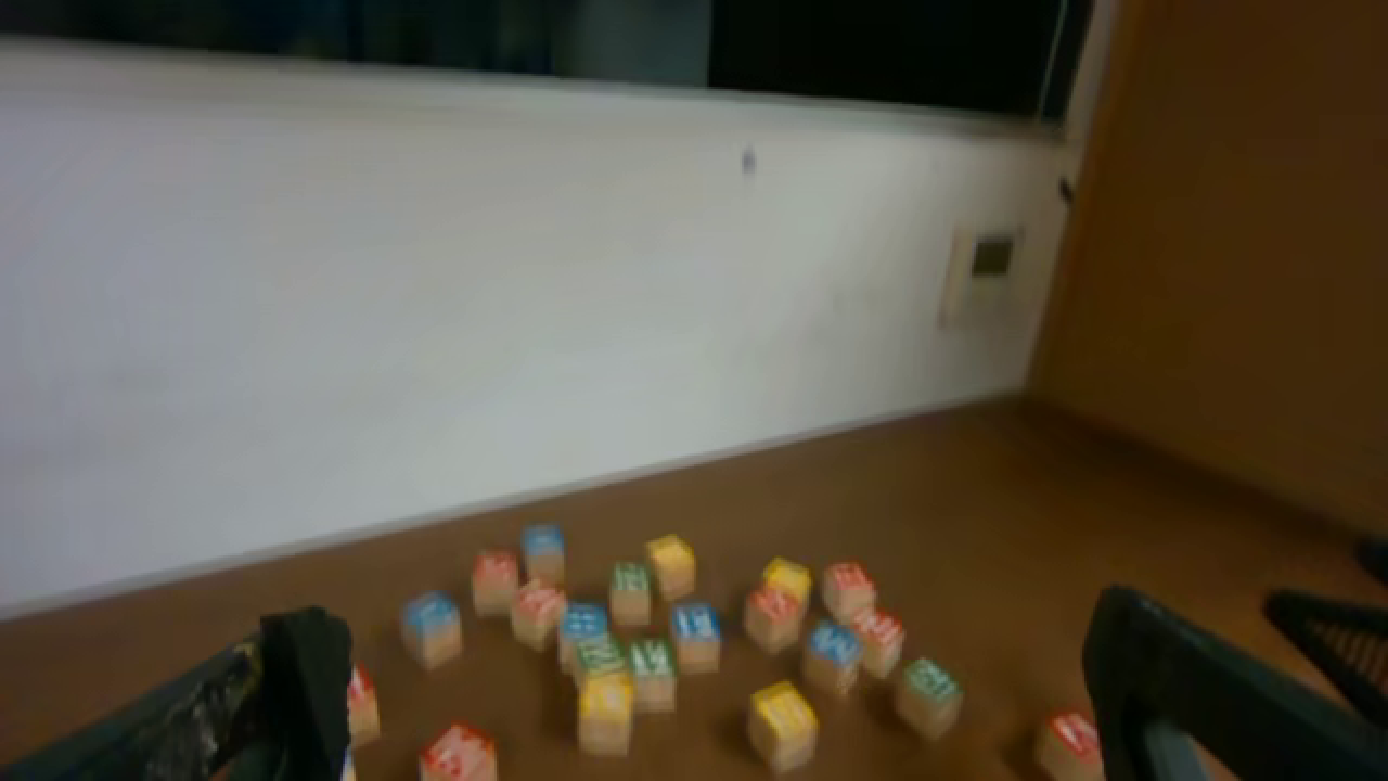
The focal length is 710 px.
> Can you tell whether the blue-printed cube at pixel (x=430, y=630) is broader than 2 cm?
yes
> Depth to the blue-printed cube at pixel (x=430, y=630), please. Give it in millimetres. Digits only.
494
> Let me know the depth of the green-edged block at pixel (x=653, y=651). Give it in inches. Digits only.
19.3
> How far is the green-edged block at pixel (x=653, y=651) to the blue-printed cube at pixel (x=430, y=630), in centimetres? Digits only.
15.8
